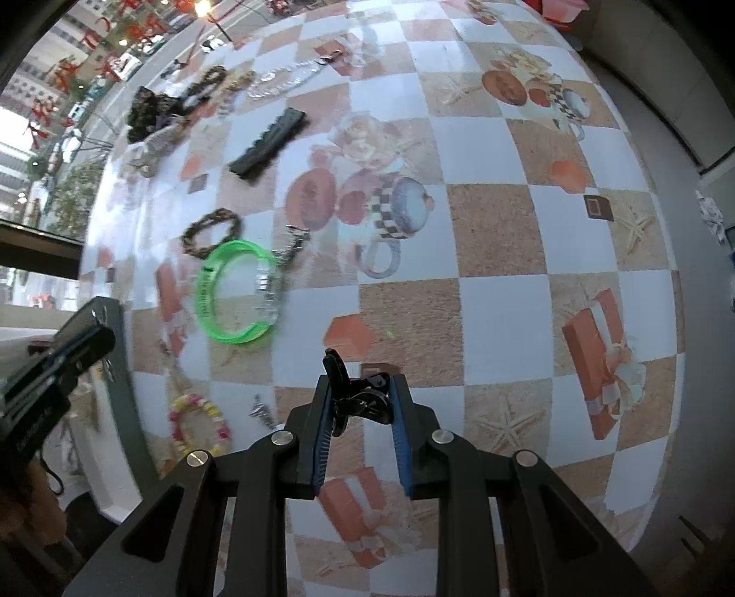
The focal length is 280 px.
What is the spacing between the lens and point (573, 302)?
147 millimetres

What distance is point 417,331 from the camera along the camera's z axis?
0.559ft

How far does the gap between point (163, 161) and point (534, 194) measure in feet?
1.281

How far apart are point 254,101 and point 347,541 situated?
16.58 inches

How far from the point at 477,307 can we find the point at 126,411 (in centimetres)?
34.3

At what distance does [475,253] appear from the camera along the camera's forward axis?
165 mm

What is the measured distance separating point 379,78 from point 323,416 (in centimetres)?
27.1

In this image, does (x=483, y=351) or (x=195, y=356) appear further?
(x=195, y=356)

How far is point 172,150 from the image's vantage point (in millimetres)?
247

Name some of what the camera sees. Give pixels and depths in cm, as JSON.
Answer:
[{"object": "black clip", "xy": [359, 404], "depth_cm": 11.1}]

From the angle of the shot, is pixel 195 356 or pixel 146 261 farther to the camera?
pixel 146 261

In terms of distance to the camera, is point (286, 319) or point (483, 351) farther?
point (286, 319)

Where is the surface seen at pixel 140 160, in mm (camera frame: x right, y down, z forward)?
(-274, -191, 233)

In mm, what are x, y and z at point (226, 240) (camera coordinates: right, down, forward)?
(-107, -58, 202)

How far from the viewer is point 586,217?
14.6cm

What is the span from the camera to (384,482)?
0.167m

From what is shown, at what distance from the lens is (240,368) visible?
0.197 metres

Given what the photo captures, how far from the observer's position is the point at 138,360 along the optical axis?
8.99 inches
